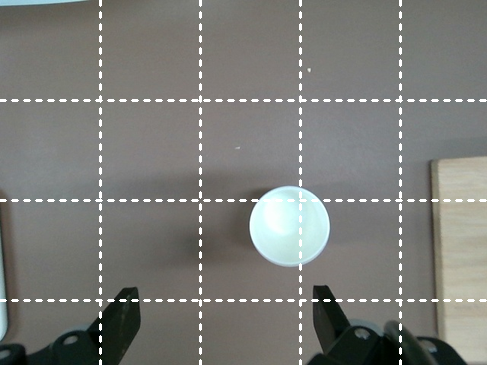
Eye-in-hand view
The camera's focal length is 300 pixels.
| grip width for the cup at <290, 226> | 8.7 cm |
